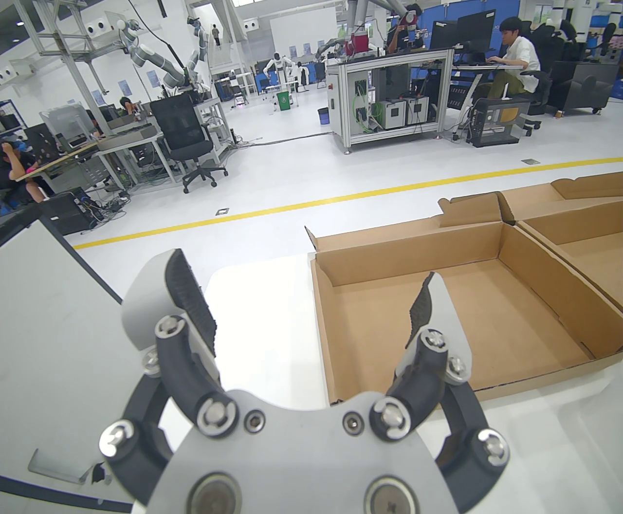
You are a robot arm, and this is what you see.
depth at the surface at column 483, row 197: 40.8 centimetres
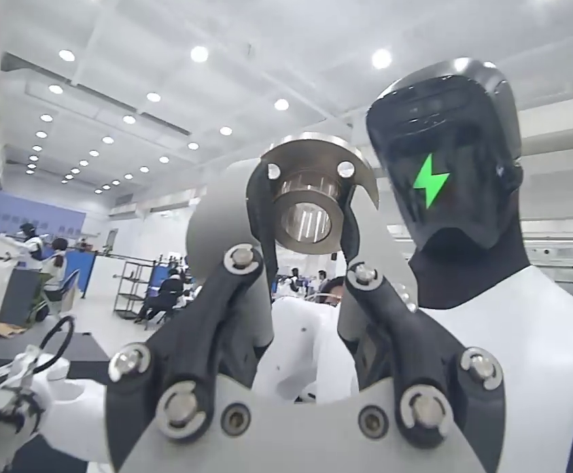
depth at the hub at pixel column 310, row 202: 12.9 centimetres
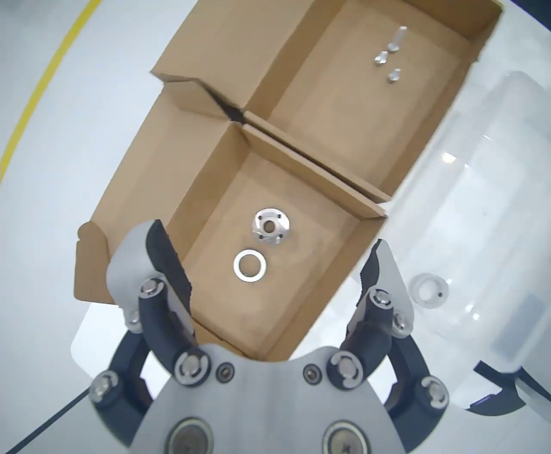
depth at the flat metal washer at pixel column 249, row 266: 32.7 centimetres
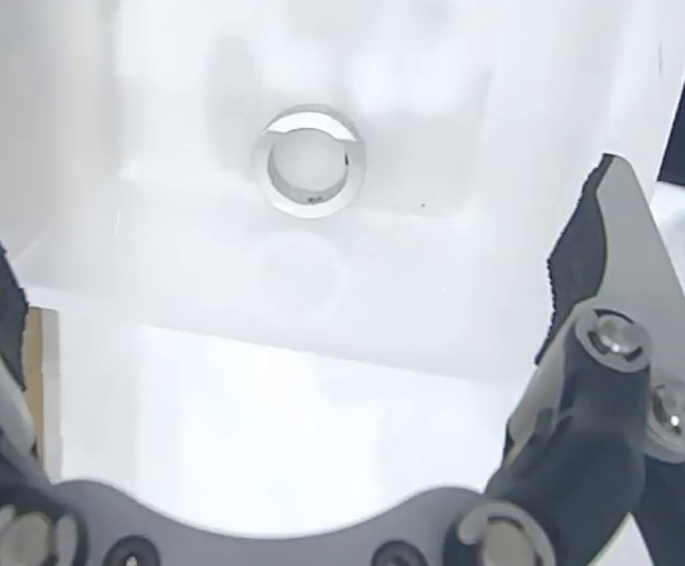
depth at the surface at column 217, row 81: 27.4 centimetres
